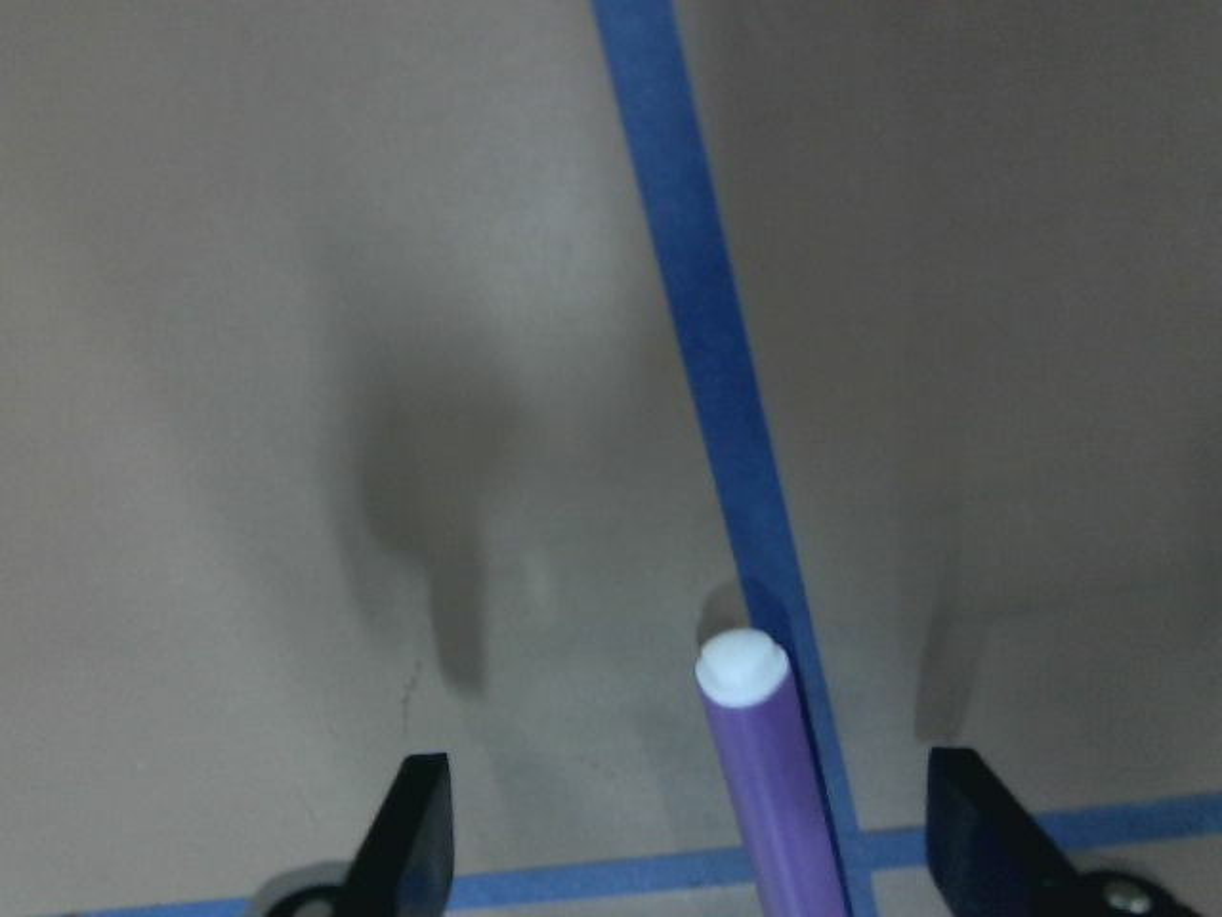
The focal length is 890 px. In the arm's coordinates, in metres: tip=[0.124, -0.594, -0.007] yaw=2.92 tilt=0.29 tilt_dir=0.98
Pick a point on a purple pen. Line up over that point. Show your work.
Purple pen: at (745, 677)
Going straight down, the gripper lands at: (685, 761)
Error right in the image ~ 0.009 m
Error up in the image ~ 0.028 m
Image right, in the arm's axes = (cos(yaw), sin(yaw)) = (cos(2.92), sin(2.92)) = (-0.976, 0.220)
Image up, in the arm's axes = (-sin(yaw), cos(yaw)) = (-0.220, -0.976)
Move = error right * image right + error up * image up = 0.009 * (-0.976, 0.220) + 0.028 * (-0.220, -0.976) = (-0.015, -0.025) m
Target = tip + move = (0.124, -0.594) + (-0.015, -0.025) = (0.109, -0.619) m
Length of the move = sqrt((-0.015)**2 + (-0.025)**2) = 0.029 m
Lined up already (within 0.02 m)? 0.029 >= 0.02, so no
